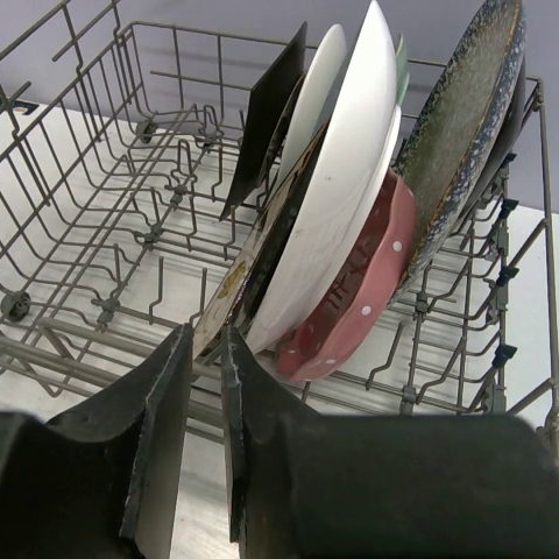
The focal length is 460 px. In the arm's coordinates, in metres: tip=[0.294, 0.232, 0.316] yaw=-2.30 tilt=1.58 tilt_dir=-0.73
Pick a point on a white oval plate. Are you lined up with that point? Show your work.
White oval plate: at (342, 192)
Where the gripper would land if lowered straight down: (239, 532)
Error right in the picture ~ 0.059 m
Error up in the picture ~ 0.085 m
Picture right, in the arm's axes = (cos(yaw), sin(yaw)) = (cos(-2.30), sin(-2.30)) = (-0.666, -0.746)
Picture up, in the arm's axes = (-sin(yaw), cos(yaw)) = (0.746, -0.666)
Move = error right * picture right + error up * picture up = 0.059 * (-0.666, -0.746) + 0.085 * (0.746, -0.666) = (0.024, -0.101) m
Goal = tip + move = (0.294, 0.232) + (0.024, -0.101) = (0.318, 0.131) m
Distance to move = sqrt(0.024**2 + (-0.101)**2) = 0.104 m
Lined up (within 0.02 m)? 0.104 >= 0.02, so no
